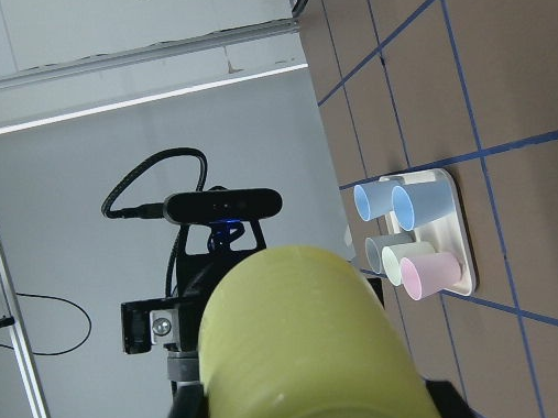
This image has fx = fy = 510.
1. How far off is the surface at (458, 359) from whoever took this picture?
I'd estimate 98.0 centimeters.
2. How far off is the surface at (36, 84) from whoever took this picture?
I'd estimate 140.6 centimeters.
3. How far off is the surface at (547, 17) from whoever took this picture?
I'd estimate 55.7 centimeters.
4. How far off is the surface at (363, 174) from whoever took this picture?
I'd estimate 123.0 centimeters.
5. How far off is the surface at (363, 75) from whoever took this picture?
I'd estimate 108.1 centimeters.
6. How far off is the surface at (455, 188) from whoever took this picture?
I'd estimate 82.6 centimeters.
